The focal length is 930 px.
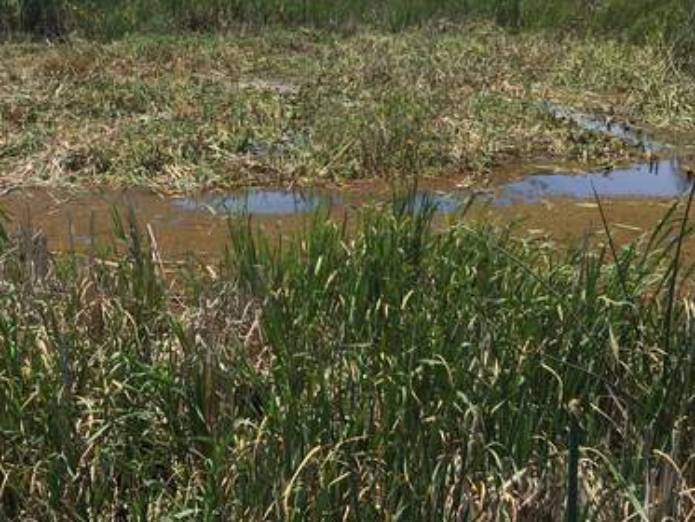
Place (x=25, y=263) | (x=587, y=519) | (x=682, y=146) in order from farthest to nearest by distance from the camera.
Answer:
1. (x=682, y=146)
2. (x=25, y=263)
3. (x=587, y=519)

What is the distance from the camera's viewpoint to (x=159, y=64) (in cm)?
1140

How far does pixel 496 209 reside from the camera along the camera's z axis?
672 centimetres

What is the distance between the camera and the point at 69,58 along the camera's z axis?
37.2ft

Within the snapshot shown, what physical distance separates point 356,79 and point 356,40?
326 centimetres

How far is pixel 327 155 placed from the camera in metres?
7.53

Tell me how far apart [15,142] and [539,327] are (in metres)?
6.19

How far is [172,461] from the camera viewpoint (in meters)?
2.56

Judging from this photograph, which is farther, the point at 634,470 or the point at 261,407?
the point at 261,407

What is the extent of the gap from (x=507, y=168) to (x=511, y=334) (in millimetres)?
5286

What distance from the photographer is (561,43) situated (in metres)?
13.6

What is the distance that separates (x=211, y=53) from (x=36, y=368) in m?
10.1

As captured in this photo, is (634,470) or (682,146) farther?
(682,146)

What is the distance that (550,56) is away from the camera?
12.3 m

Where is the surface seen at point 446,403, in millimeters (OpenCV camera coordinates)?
(248, 361, 2424)

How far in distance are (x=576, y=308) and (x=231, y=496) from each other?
3.57 feet

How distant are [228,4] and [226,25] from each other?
2.63 ft

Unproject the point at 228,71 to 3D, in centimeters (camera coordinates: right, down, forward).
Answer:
(-148, -235, 1134)

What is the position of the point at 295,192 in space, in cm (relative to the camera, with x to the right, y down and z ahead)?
(-40, -52, 700)

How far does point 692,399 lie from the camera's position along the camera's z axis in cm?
244

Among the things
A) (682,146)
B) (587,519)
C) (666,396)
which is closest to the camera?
(587,519)

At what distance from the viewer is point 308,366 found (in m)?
2.58

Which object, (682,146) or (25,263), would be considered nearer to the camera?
(25,263)
